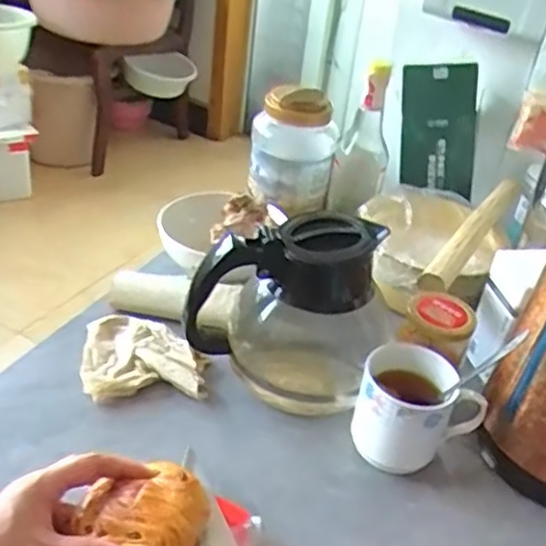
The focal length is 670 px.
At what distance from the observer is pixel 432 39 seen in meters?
0.887

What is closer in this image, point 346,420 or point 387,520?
point 387,520

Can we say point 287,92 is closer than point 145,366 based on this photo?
No

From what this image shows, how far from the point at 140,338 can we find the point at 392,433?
0.266 metres

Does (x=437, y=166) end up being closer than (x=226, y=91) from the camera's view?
Yes

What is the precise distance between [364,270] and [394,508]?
199 mm

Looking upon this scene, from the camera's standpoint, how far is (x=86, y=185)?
1.961m

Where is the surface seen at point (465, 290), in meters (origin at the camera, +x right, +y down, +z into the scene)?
(0.197, 0.018, 0.691)

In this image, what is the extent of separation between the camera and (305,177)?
83.1cm

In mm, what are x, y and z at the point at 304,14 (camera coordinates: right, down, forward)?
(108, -880, 2284)

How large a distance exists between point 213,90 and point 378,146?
1896 millimetres

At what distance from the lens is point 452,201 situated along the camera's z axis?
0.826m

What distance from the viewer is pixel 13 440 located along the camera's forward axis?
563mm

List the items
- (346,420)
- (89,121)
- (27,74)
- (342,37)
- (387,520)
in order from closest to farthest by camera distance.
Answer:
(387,520) → (346,420) → (27,74) → (89,121) → (342,37)

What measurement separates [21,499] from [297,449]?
24.3cm

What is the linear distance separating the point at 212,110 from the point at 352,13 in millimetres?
657

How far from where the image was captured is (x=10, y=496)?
1.469 feet

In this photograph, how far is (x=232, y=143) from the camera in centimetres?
220.9

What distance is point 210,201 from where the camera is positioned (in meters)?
0.772

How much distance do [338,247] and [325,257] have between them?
0.015 metres

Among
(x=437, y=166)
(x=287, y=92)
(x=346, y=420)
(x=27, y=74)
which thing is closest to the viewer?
(x=346, y=420)

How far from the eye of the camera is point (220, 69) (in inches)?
98.48

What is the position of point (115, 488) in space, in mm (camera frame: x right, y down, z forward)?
(-113, 154, 485)
